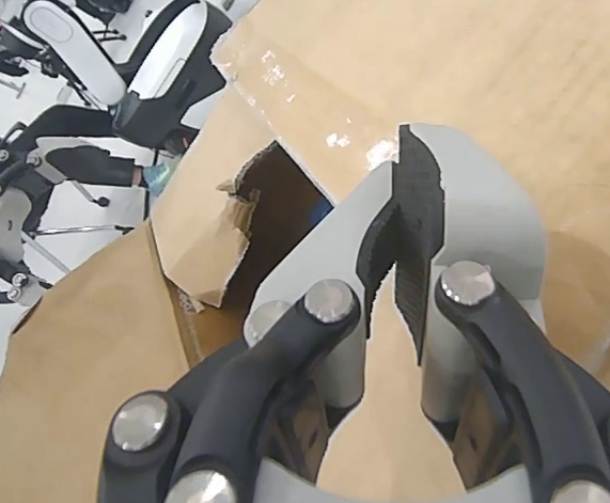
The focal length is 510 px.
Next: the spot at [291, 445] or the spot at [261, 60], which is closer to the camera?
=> the spot at [291, 445]
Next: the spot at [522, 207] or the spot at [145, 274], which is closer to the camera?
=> the spot at [522, 207]
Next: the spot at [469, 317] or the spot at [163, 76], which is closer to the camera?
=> the spot at [469, 317]
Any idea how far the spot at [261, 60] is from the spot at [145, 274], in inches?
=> roughly 5.9in
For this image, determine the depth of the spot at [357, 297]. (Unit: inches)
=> roughly 3.4in
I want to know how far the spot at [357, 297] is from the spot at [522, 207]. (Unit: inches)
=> roughly 1.4in
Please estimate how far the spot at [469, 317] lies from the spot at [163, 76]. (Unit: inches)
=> roughly 86.9in
